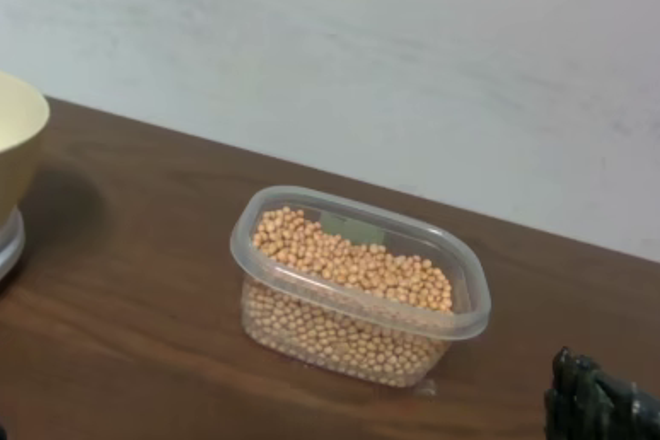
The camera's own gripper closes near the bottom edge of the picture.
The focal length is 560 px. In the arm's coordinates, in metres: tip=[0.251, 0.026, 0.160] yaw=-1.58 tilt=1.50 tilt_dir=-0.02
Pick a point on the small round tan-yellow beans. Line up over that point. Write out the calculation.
Small round tan-yellow beans: at (357, 266)
Spot straight below the gripper: below the image
Offset right in the image ~ 0.091 m
Offset up in the image ~ 0.250 m
Image right, in the arm's axes = (cos(yaw), sin(yaw)) = (cos(-1.58), sin(-1.58)) = (-0.009, -1.000)
Image up, in the arm's axes = (-sin(yaw), cos(yaw)) = (1.000, -0.009)
Move = offset right * image right + offset up * image up = 0.091 * (-0.009, -1.000) + 0.250 * (1.000, -0.009) = (0.249, -0.093) m
Goal = tip + move = (0.251, 0.026) + (0.249, -0.093) = (0.500, -0.067) m
Length of the move = sqrt(0.249**2 + (-0.093)**2) = 0.266 m
Lined up already (within 0.02 m)? 0.266 >= 0.02, so no
